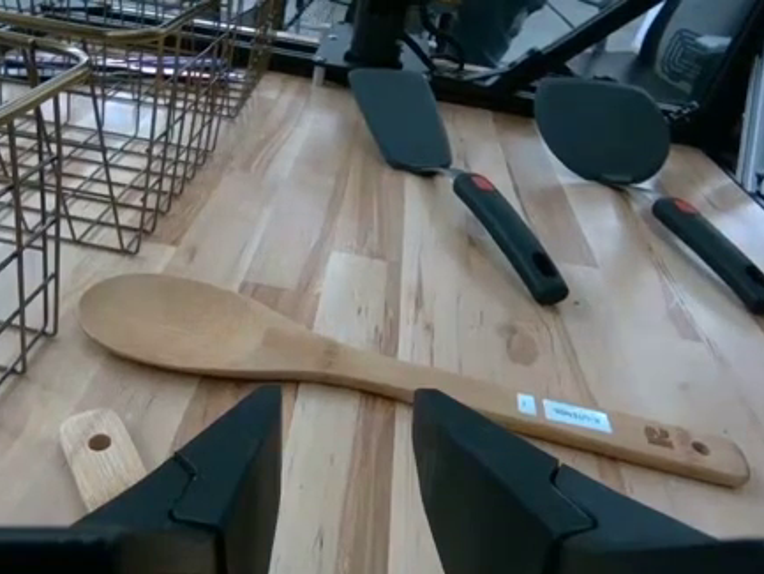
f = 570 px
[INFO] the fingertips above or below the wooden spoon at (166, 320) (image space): below
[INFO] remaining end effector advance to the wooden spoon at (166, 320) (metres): 0.175
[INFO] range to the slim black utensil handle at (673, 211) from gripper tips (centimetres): 44.2
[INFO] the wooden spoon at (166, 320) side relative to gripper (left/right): left
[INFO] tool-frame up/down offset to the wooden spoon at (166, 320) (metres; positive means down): 0.040
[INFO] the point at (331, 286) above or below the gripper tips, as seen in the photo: above
